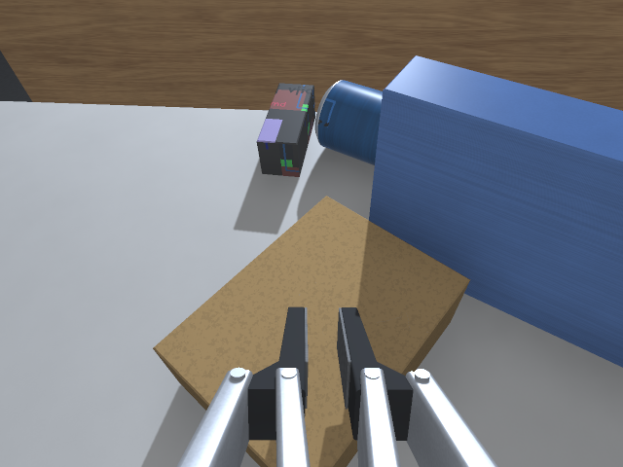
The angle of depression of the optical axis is 51 degrees.
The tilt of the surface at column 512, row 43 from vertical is 0 degrees.
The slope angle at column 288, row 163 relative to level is 90 degrees.
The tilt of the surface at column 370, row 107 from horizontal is 23 degrees.
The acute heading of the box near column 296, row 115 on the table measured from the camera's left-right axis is 81 degrees.
